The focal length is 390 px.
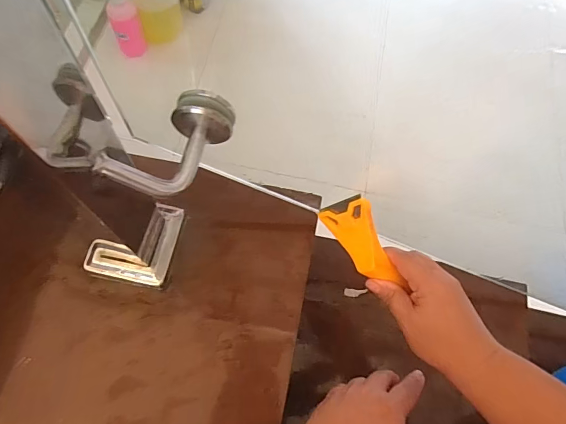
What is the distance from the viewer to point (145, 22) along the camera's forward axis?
4.130 ft

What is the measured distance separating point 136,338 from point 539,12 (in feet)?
6.313

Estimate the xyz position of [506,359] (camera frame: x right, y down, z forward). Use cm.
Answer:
(16.4, 10.9, 30.0)

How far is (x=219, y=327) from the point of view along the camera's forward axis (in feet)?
1.210

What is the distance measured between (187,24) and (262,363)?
1417 mm

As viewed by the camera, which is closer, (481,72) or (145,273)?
(145,273)

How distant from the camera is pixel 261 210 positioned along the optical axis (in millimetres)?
411

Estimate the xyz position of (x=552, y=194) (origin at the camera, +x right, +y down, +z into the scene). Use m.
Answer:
(0.893, -0.060, 1.354)

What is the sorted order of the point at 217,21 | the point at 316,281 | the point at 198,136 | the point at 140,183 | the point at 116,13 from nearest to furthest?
the point at 140,183 → the point at 198,136 → the point at 316,281 → the point at 116,13 → the point at 217,21

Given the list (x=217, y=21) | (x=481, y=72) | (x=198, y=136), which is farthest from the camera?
(x=481, y=72)

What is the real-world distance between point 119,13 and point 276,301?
3.947 feet

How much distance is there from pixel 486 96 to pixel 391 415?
155.5 cm

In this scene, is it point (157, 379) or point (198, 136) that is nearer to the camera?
point (198, 136)

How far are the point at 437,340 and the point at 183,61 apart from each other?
4.509 feet

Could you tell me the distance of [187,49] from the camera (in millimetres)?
1415

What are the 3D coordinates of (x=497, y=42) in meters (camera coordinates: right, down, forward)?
(0.860, -0.688, 1.612)

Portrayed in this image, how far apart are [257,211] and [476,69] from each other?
1.585 metres

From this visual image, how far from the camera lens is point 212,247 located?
1.311 feet

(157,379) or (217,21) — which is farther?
(217,21)

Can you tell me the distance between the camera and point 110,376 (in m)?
0.344

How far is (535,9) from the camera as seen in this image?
1.622m

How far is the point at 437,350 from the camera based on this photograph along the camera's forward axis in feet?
1.052

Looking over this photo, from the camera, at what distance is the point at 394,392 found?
346 millimetres
